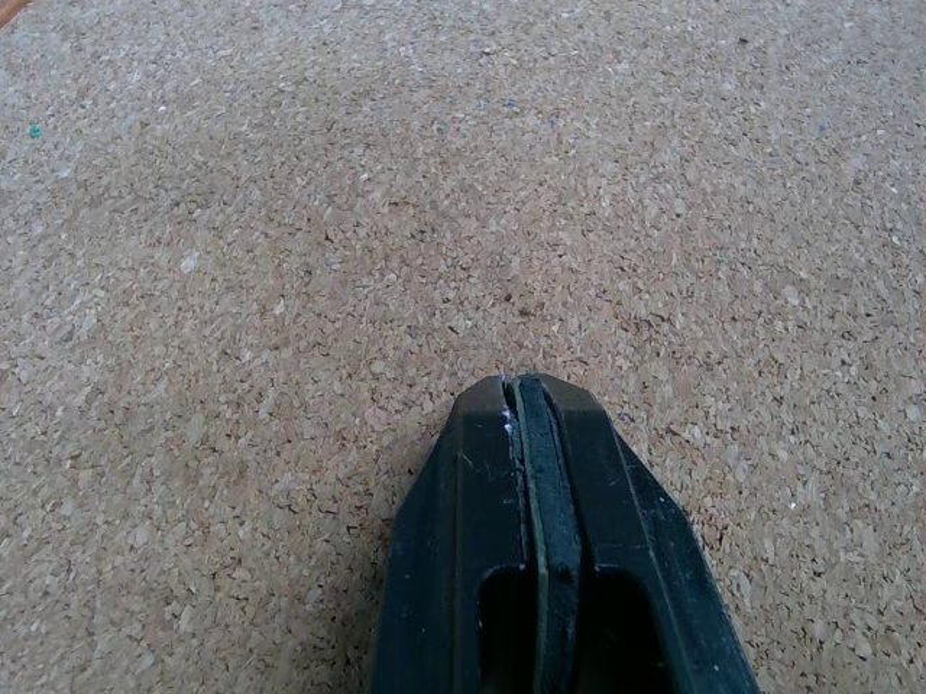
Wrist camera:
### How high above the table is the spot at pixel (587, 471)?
about 3.2 cm

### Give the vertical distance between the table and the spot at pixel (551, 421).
about 2.5 cm

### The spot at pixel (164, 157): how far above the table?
about 0.0 cm

